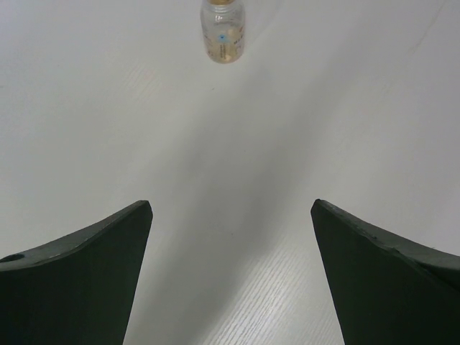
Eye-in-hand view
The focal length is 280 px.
The fingertips would draw level with the bottle after a forward move of 0.231 meters.
Compared with the fingertips, the bottle sits off to the side by 0.009 meters left.
